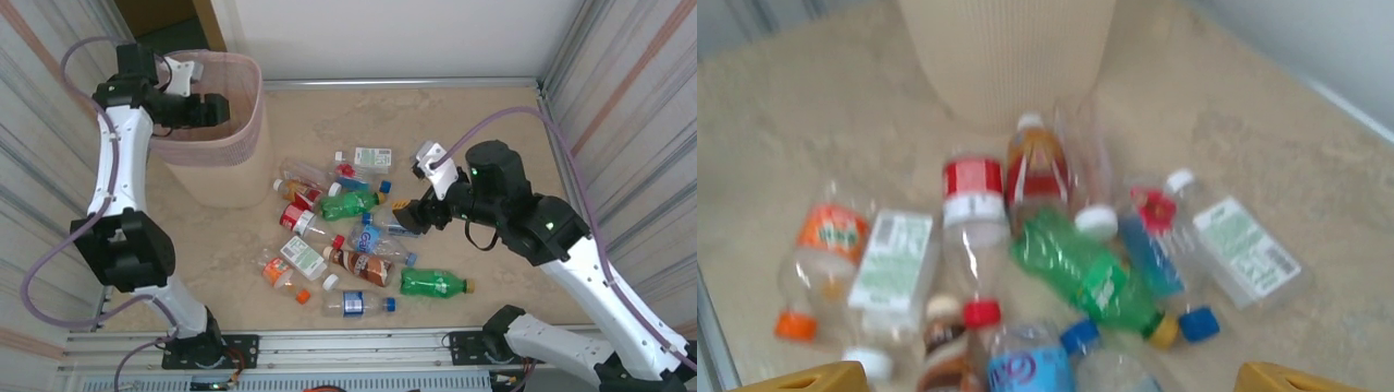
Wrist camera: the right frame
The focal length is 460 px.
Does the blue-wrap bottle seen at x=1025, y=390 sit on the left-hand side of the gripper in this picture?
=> yes
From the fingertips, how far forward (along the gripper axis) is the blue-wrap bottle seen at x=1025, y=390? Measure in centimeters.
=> 17.5 cm
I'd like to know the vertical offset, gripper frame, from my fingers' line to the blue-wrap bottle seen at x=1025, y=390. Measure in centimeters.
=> down: 19.3 cm
